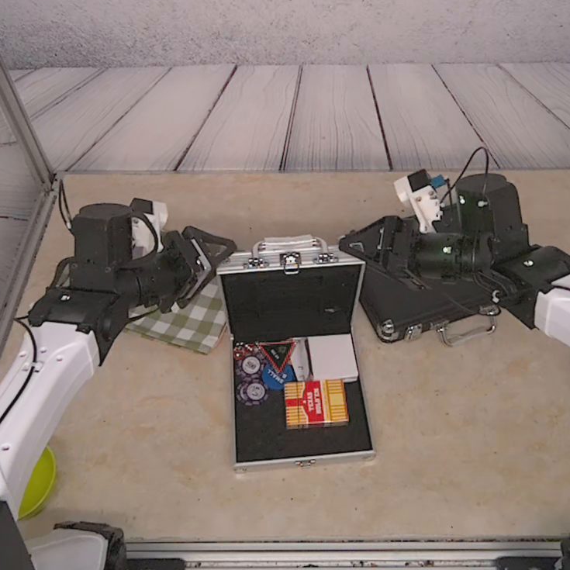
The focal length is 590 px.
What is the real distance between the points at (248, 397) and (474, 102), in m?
0.701
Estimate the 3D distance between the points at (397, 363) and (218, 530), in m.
0.366
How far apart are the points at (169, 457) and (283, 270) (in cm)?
33.8
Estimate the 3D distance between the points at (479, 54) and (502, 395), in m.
0.593
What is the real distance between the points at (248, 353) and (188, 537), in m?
0.268
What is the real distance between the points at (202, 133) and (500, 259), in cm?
71.9
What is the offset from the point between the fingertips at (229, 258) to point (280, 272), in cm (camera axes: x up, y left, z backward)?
-1.8, -7.0, 1.1
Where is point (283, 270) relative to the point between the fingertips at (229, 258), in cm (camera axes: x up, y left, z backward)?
-1.5, -7.4, 1.2
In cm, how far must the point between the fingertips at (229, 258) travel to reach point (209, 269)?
9.3
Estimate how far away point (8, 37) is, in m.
1.026
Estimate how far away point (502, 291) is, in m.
0.611
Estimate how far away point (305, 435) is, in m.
0.867
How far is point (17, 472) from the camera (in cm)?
44.9
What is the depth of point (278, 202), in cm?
118.7
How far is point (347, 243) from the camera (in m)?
0.748
